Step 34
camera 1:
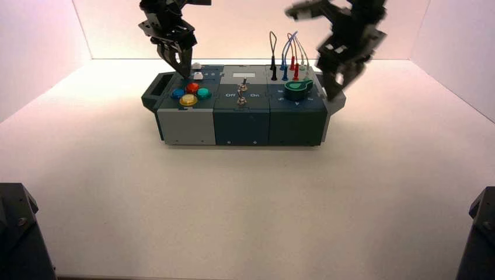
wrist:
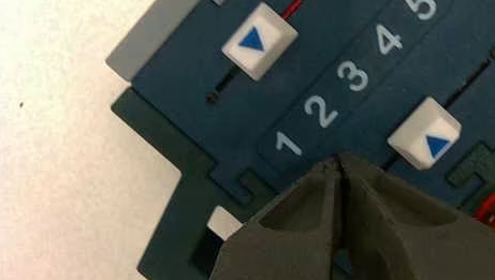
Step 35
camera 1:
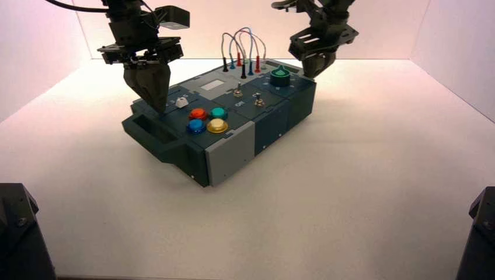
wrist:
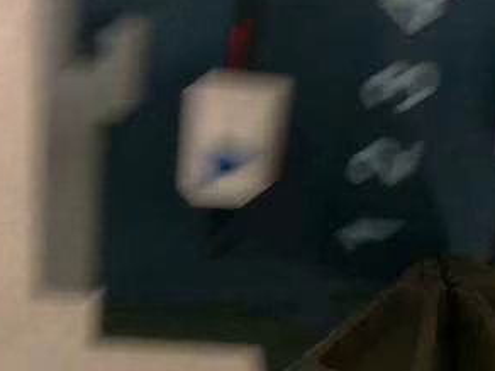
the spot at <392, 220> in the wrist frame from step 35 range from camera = 146 mm
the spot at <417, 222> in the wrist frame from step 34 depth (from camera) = 91 mm
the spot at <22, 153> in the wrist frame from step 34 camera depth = 252 mm
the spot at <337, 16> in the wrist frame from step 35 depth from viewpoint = 128 mm
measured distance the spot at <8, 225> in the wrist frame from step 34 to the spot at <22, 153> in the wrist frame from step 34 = 41 mm
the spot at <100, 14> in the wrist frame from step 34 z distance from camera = 230 mm
